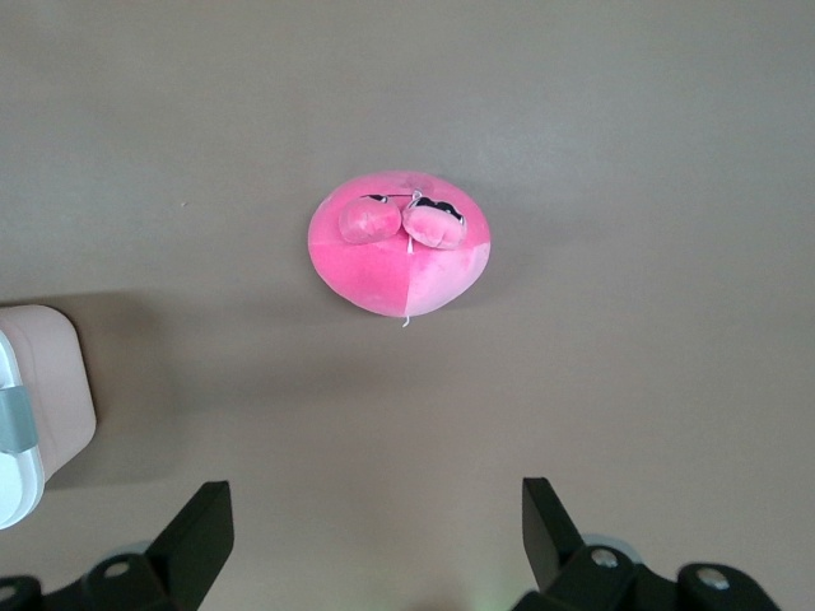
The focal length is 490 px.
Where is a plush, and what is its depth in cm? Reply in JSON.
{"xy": [397, 238], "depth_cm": 43.8}
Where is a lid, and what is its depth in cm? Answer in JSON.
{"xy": [21, 463], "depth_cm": 48.7}
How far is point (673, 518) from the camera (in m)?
0.645
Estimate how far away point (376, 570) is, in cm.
67.0
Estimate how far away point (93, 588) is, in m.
0.100
